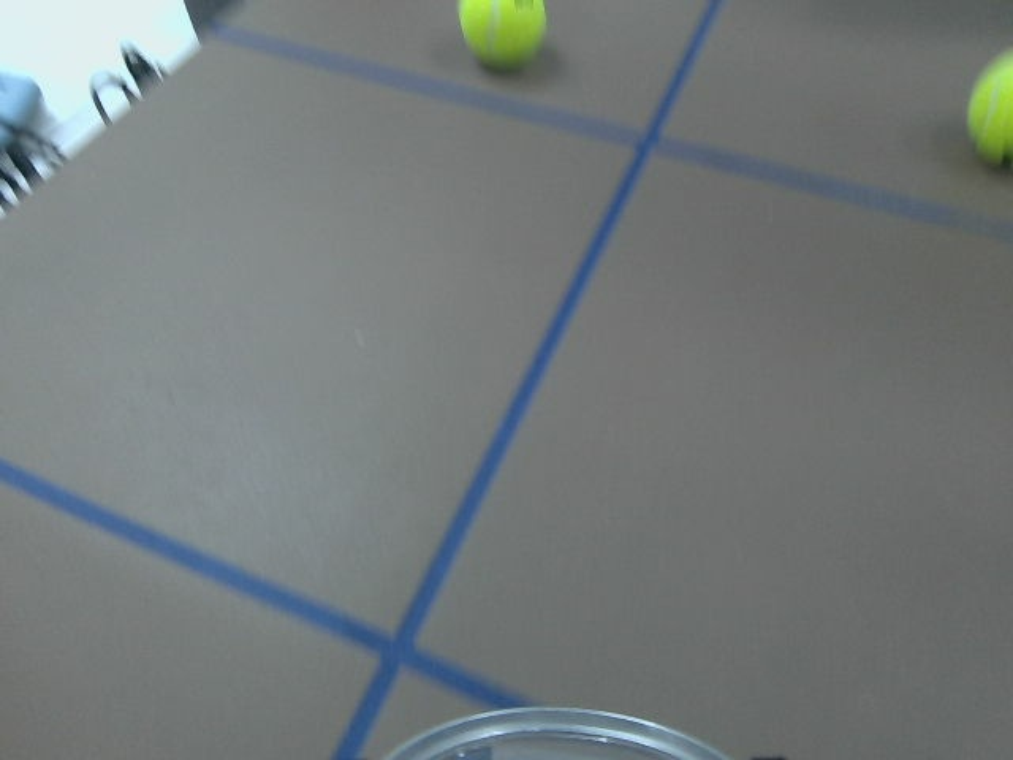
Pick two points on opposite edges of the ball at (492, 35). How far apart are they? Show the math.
Actual size ≈ 6.0 cm
Edge pixels: (464, 35), (543, 35)
Apparent size = 543 - 464 = 79 px
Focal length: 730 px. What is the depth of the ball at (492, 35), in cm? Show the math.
Depth = focal length × actual size / apparent size = 730 × 6.0 / 79 = 55.4 cm
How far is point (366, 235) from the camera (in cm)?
48.9
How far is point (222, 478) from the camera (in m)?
0.396
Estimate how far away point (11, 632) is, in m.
0.354
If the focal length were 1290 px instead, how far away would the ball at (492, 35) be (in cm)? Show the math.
Depth = focal length × actual size / apparent size = 1290 × 6.0 / 79 = 98.0 cm
